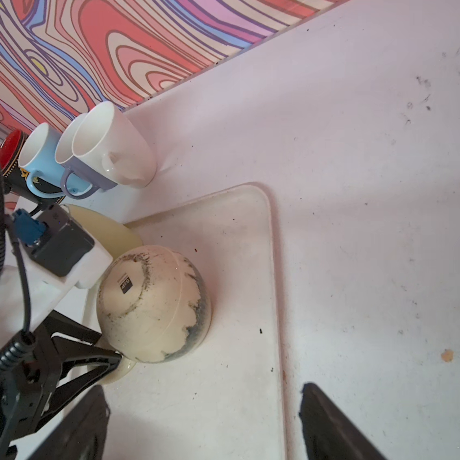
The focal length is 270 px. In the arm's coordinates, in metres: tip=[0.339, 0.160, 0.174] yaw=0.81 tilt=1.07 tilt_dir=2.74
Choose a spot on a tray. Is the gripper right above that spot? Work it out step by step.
Tray: pixel (238, 237)
Spot straight below the gripper: (304, 398)
Gap right in the image ≈ -0.043 m
Gap up in the image ≈ 0.145 m
Image right, in the arm's axes = (cos(yaw), sin(yaw)) = (cos(0.81), sin(0.81)) = (0.689, 0.724)
Image up, in the arm's axes = (-sin(yaw), cos(yaw)) = (-0.724, 0.689)
Move = gap right × image right + gap up × image up = -0.043 × (0.689, 0.724) + 0.145 × (-0.724, 0.689) = (-0.135, 0.069) m
Target = tip + move = (0.339, 0.160) + (-0.135, 0.069) = (0.204, 0.229) m
Distance to move = √((-0.135)² + 0.069²) = 0.152 m
Lined up (within 0.02 m)? 0.152 ≥ 0.02, so no
